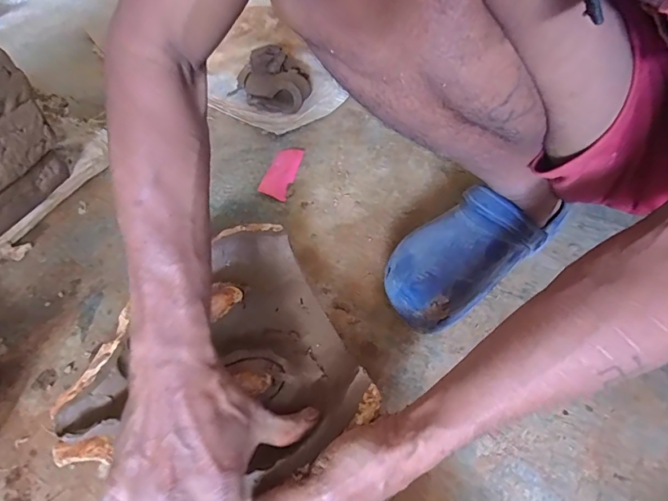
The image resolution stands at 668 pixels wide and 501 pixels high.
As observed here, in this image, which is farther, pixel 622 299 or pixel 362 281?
pixel 362 281

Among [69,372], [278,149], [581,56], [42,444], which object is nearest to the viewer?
[581,56]

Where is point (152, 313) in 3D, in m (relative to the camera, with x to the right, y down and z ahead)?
(-0.128, 0.044, 0.288)

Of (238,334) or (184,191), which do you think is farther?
(238,334)

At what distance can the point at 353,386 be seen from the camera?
35.3cm

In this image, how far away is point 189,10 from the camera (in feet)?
0.877

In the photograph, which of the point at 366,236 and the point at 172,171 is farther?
the point at 366,236

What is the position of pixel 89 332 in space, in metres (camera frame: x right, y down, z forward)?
(-0.285, 0.095, 0.477)

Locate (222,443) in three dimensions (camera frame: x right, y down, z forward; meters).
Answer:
(-0.075, 0.129, 0.276)

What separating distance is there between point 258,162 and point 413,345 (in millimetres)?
376

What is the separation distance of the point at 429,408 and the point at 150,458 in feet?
0.643

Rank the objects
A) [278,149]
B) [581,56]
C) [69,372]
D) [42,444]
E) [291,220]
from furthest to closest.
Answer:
[278,149] → [291,220] → [69,372] → [42,444] → [581,56]

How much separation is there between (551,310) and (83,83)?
94.4 cm

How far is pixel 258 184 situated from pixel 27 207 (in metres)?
0.336

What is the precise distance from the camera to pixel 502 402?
11.30 inches

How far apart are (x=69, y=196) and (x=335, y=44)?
0.575m

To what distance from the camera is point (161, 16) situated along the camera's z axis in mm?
280

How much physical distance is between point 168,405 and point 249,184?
403 millimetres

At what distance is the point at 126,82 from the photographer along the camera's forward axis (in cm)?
29.8

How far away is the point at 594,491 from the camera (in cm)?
35.7

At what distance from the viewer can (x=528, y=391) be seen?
0.918 ft

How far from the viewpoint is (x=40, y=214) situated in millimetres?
589

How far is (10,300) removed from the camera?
513mm
